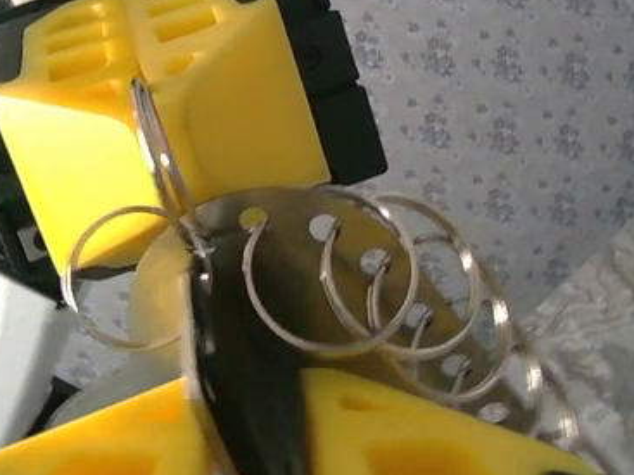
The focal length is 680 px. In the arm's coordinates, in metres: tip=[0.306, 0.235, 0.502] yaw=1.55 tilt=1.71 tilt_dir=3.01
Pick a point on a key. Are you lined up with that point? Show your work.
Key: pixel (237, 415)
Spot straight below the gripper: (260, 402)
Offset right in the image ≈ 0.001 m
Offset up in the image ≈ -0.010 m
Image right, in the arm's axes = (cos(yaw), sin(yaw)) = (cos(1.55), sin(1.55)) = (0.021, 1.000)
Image up, in the arm's axes = (-sin(yaw), cos(yaw)) = (-1.000, 0.021)
Move = offset right × image right + offset up × image up = 0.001 × (0.021, 1.000) + (-0.010) × (-1.000, 0.021) = (0.010, 0.001) m
Goal = tip + move = (0.306, 0.235) + (0.010, 0.001) = (0.316, 0.236) m
Length of the move = √(0.010² + 0.001²) = 0.010 m
Lined up (within 0.02 m)? 0.010 < 0.02, so yes
